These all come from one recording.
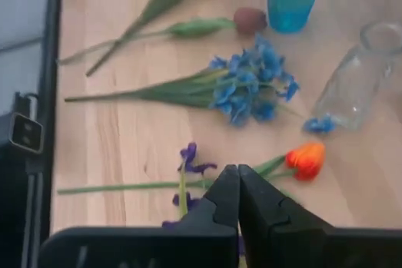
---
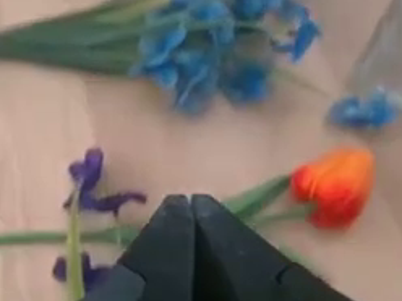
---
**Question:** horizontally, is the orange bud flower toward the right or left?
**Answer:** right

